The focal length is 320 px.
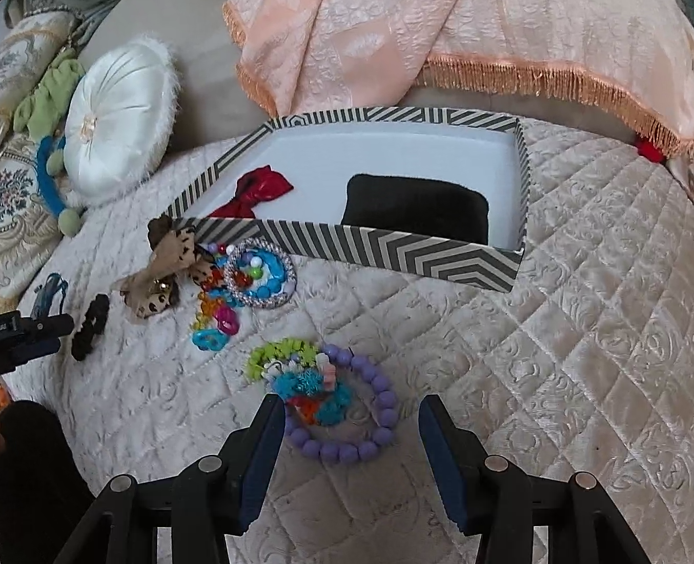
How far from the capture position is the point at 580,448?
10.9 cm

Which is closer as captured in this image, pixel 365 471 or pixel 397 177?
pixel 365 471

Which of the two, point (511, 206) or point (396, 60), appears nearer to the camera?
point (511, 206)

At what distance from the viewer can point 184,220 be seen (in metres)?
0.267

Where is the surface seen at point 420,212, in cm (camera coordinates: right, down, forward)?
(4.7, -4.6, 19.9)

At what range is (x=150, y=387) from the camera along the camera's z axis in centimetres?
19.0

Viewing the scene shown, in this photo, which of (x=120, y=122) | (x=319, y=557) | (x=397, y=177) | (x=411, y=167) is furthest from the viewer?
(x=120, y=122)

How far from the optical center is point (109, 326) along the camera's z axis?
24.7cm

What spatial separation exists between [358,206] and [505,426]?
0.538 ft

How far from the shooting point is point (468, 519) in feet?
0.179

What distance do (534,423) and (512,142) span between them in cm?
29.7

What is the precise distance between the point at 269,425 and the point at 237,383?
97 mm

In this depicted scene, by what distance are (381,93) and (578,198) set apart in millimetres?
319

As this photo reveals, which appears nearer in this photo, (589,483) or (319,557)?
(589,483)

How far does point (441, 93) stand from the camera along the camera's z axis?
39.9 cm

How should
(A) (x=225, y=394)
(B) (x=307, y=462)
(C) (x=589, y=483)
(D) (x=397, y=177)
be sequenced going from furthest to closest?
(D) (x=397, y=177), (A) (x=225, y=394), (B) (x=307, y=462), (C) (x=589, y=483)

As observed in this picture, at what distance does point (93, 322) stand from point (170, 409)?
0.537ft

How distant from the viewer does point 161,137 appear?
0.471 m

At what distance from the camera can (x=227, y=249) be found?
24.5 cm

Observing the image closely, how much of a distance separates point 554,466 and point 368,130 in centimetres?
38.8

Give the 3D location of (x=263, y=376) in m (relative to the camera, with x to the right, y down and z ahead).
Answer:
(-0.048, 0.053, 0.171)

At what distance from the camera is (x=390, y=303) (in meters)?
0.196

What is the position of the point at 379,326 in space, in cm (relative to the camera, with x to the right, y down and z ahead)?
(1.9, 2.6, 18.6)
